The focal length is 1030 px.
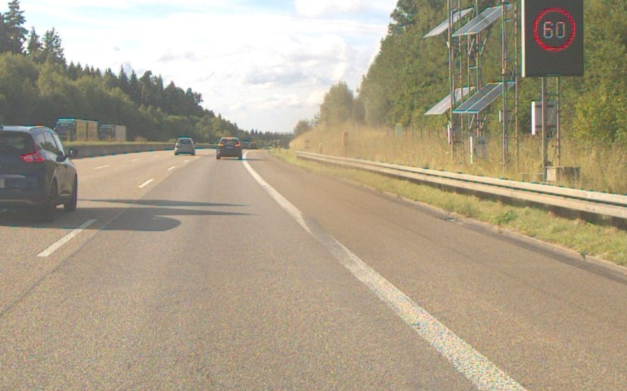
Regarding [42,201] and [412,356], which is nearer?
[412,356]

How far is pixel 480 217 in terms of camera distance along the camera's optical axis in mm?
20431

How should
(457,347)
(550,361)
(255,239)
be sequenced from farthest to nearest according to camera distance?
(255,239)
(457,347)
(550,361)

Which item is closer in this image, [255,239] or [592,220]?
[255,239]

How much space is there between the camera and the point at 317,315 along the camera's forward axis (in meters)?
9.16

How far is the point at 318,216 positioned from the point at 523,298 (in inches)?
426

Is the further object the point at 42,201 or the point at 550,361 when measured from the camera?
the point at 42,201

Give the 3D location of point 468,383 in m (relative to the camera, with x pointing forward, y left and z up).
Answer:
(6.75, -0.98, -1.14)

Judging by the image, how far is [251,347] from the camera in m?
7.73

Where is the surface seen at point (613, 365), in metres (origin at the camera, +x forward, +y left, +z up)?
(7.43, -2.06, -1.11)

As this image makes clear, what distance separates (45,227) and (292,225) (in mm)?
4379

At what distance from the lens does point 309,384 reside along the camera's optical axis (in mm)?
6563

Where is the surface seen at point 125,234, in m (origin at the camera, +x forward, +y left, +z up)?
(16.09, 2.95, -0.60)

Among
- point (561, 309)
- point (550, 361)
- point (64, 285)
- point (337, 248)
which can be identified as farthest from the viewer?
point (337, 248)

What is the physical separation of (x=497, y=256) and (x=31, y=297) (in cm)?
697

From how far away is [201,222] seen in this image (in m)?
18.8

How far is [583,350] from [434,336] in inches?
44.2

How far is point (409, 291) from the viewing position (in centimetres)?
1066

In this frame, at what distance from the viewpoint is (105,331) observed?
8261 mm

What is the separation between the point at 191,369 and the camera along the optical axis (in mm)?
6957

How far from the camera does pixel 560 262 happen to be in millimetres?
13744

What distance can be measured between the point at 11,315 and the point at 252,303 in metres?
2.27

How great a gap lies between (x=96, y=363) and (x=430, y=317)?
331 cm
